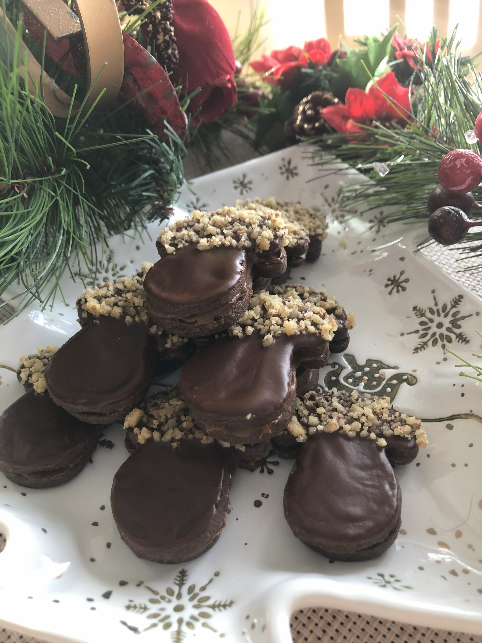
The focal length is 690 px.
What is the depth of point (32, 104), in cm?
24.6
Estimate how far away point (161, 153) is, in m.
0.30
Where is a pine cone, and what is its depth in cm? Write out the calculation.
Pixel: (309, 115)
Opposite edges: (288, 138), (330, 92)
Size in pixels = sqrt((330 - 288)^2 + (138 - 92)^2) = 62 px
Actual size: about 3.3 cm
Depth = focal length * actual size / size in pixels = 690 * 3.3 / 62 = 36.7 cm
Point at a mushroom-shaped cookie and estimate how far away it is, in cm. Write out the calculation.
Pixel: (348, 473)
Opposite edges: (338, 559), (357, 393)
Size in pixels = sqrt((357 - 338)^2 + (559 - 393)^2) = 167 px
Actual size: about 5.6 cm
Depth = focal length * actual size / size in pixels = 690 * 5.6 / 167 = 23.1 cm
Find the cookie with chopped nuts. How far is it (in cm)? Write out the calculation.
Pixel: (257, 368)
Opposite edges: (203, 429), (313, 305)
Size in pixels = sqrt((313 - 203)^2 + (429 - 305)^2) = 166 px
Actual size: about 5.7 cm
Depth = focal length * actual size / size in pixels = 690 * 5.7 / 166 = 23.7 cm
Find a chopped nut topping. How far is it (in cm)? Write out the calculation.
Pixel: (353, 417)
Opposite edges: (295, 411), (423, 429)
Size in pixels = sqrt((423 - 295)^2 + (429 - 411)^2) = 129 px
Actual size: about 4.7 cm
Depth = focal length * actual size / size in pixels = 690 * 4.7 / 129 = 25.1 cm
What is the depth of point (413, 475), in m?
0.24
